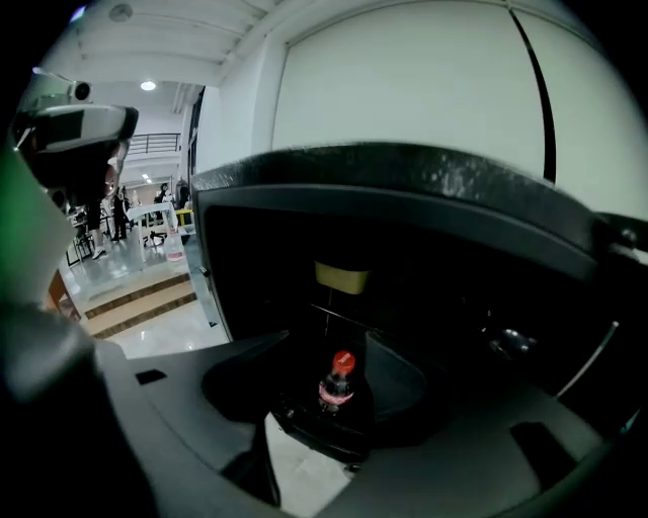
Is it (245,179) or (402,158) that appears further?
(245,179)

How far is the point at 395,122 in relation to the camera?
23.16 inches

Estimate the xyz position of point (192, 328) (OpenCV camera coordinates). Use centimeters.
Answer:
(-118.7, 63.0, 103.9)

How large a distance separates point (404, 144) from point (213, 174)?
14.8cm

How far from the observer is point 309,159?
67 millimetres

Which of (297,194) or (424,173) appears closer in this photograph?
(424,173)

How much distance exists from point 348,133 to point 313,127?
0.940 feet

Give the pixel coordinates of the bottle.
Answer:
[337, 384]

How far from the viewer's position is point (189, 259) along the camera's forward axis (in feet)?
2.814

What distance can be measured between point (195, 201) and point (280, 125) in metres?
1.351

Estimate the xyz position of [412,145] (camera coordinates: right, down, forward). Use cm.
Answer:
(3.4, -4.4, 4.6)

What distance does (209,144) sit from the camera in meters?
1.555

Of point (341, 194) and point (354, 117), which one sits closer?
point (341, 194)

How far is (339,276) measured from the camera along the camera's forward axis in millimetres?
251

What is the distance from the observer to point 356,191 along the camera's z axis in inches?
2.40

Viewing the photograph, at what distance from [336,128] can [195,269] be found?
1.337m

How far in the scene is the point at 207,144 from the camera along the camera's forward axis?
5.299ft

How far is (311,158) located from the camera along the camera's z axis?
66mm
